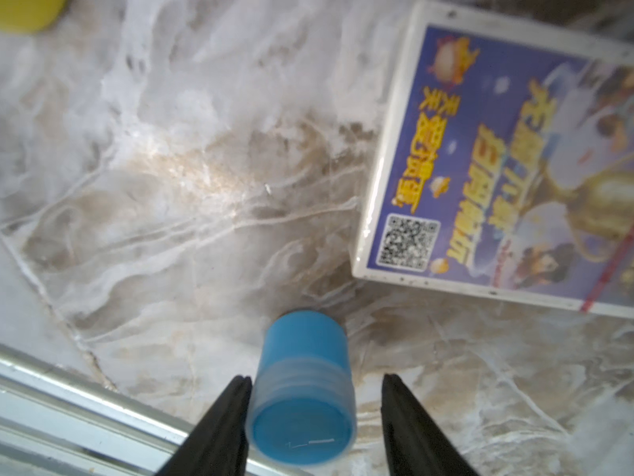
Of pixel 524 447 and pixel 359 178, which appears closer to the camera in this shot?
pixel 359 178

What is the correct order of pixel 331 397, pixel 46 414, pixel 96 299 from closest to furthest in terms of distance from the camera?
pixel 331 397 → pixel 96 299 → pixel 46 414

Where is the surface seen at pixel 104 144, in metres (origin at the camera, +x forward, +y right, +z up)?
(0.079, -0.063, 0.026)

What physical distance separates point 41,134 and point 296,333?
9.5cm

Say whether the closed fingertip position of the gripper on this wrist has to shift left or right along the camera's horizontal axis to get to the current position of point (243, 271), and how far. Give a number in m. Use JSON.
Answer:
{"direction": "left", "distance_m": 0.027}

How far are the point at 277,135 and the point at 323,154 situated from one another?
14 mm

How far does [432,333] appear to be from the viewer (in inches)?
4.24

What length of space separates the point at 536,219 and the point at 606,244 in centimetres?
2.2

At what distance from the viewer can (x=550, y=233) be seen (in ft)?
0.230

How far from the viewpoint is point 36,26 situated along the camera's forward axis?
0.065 meters

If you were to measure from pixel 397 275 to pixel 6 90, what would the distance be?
11.8 centimetres

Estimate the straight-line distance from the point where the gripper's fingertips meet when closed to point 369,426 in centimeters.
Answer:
5.6

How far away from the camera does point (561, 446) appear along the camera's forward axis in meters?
0.137

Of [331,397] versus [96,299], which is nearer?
[331,397]

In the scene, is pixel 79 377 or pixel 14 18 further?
pixel 79 377

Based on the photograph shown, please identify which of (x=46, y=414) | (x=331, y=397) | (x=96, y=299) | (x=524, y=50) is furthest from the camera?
(x=46, y=414)

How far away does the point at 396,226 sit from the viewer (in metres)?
0.069

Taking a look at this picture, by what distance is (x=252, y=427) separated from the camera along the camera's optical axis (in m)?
0.077

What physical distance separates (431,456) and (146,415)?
131 mm

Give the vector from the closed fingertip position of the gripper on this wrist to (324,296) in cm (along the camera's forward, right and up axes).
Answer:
(0.5, 0.2, 3.0)

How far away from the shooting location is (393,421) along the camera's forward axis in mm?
77

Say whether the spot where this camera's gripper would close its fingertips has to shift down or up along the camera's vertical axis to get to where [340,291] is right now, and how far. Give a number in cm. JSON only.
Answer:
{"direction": "up", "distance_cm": 3.2}

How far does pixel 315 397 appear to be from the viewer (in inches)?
2.94

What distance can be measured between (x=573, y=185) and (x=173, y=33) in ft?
0.349

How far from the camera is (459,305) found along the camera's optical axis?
102 millimetres

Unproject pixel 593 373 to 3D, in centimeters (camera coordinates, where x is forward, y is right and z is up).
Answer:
(11.6, 12.1, -5.5)

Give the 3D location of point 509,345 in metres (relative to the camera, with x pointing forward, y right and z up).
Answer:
(0.110, 0.079, -0.041)
